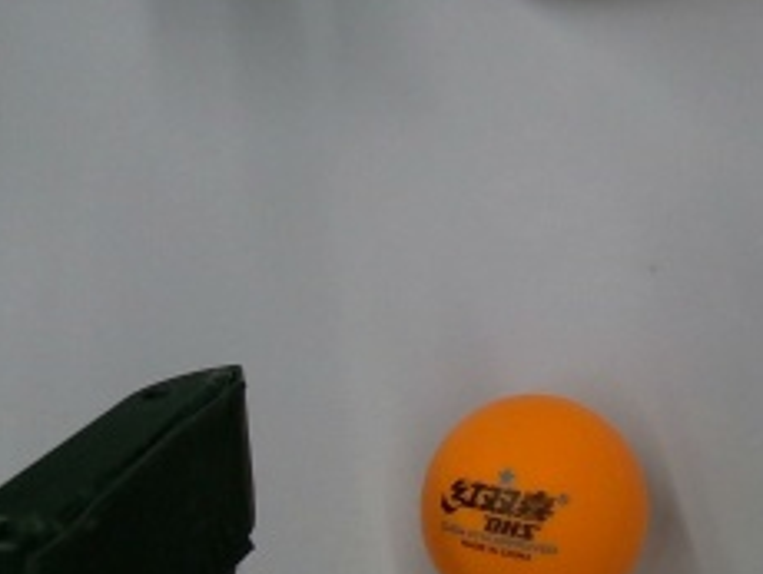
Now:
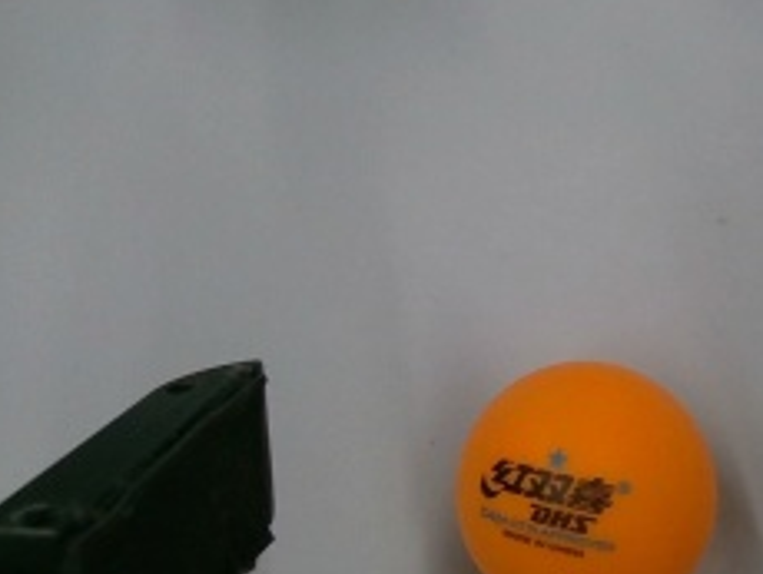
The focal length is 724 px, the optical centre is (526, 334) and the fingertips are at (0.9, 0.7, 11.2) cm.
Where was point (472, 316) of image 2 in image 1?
[431, 356]
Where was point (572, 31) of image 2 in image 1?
[519, 103]
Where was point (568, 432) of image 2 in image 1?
[516, 454]
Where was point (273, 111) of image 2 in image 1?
[245, 169]
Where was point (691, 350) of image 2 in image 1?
[627, 382]
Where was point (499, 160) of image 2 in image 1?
[452, 217]
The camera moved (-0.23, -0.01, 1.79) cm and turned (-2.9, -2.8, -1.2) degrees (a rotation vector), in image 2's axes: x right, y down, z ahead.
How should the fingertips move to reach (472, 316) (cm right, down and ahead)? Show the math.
Same point in image 1: (431, 356)
Lens distortion: small
Without the rotation = (431, 356) rotated by (2.9, 2.8, 1.2) degrees = (467, 318)
Disparity in x = 467 - 472 = -5 px, too small to triangulate
Estimated depth ≈ 14.8 cm
Right of the camera = (x - centre x) × depth / focal length = (472 - 526) × 14.8 / 724 = -1.1 cm
Down from the camera = (y - centre y) × depth / focal length = (316 - 334) × 14.8 / 724 = -0.4 cm
From the fingertips = (right, down, depth) - fingertips = (-1.1, -0.4, 14.8) - (0.9, 0.7, 11.2) = (-2.0, -1.1, 3.6) cm
Would the fingertips close on that exact spot? no
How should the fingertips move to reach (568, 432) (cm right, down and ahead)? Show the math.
Same point in image 1: (516, 454)
Lens distortion: small
Without the rotation = (516, 454) rotated by (2.9, 2.8, 1.2) degrees = (549, 417)
Disparity in x = 549 - 568 = -19 px
Pixels from centre = 549 - 526 = 23 px
Depth = (focal length × move right - pixels from centre × move ahead) / disparity = (724 × (-0.23) - 23 × 1.79) / (-19) = (-166.52 - 41.17) / (-19) = -207.69 / (-19) = 10.9 cm
Right of the camera = (x - centre x) × depth / focal length = (568 - 526) × 10.9 / 724 = 0.6 cm
Down from the camera = (y - centre y) × depth / focal length = (432 - 334) × 10.9 / 724 = 1.5 cm
From the fingertips = (right, down, depth) - fingertips = (0.6, 1.5, 10.9) - (0.9, 0.7, 11.2) = (-0.3, 0.8, -0.3) cm
Would the fingertips close on that exact spot? yes
